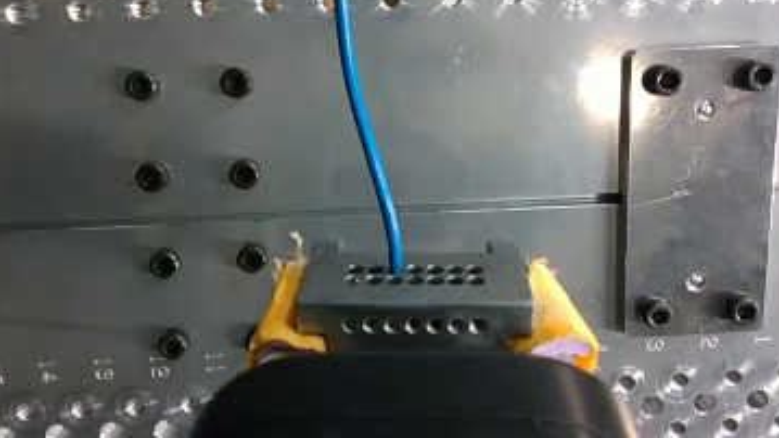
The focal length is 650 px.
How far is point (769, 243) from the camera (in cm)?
23.2
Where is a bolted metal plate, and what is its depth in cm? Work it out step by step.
Location: (699, 129)
Endpoints: (694, 332), (703, 48)
Apparent size = sqrt((703 - 694)^2 + (332 - 48)^2) = 284 px
True size ≈ 9.9 cm
Depth = focal length * true size / apparent size = 650 * 9.9 / 284 = 22.7 cm
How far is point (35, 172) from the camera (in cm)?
22.1
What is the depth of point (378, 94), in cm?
21.9
